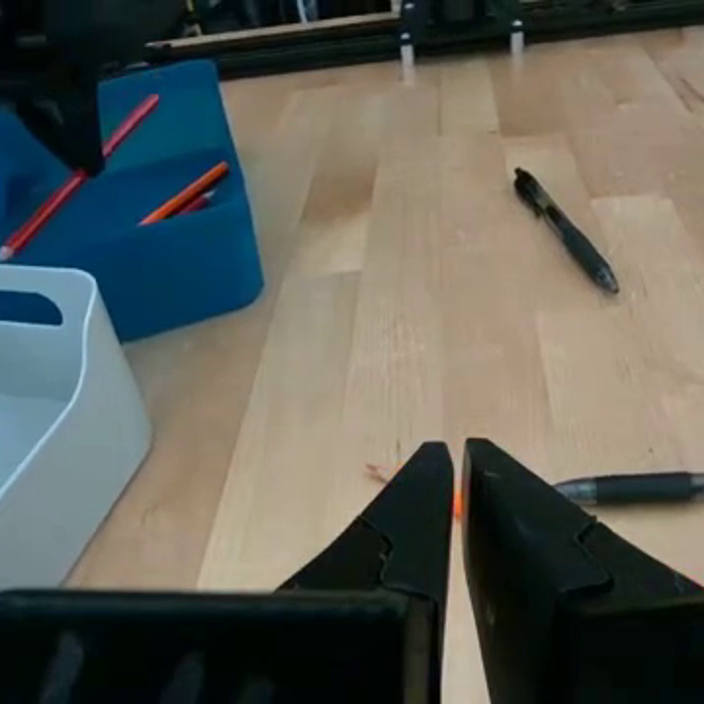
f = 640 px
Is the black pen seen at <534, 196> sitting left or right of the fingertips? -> right
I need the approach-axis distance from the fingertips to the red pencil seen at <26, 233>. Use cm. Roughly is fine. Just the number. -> 35
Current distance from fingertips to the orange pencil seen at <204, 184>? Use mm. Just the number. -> 407
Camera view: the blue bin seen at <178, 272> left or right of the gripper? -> left
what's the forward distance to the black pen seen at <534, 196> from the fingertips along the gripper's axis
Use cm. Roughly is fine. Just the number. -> 31
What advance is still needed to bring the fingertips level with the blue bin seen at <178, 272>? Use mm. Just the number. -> 230
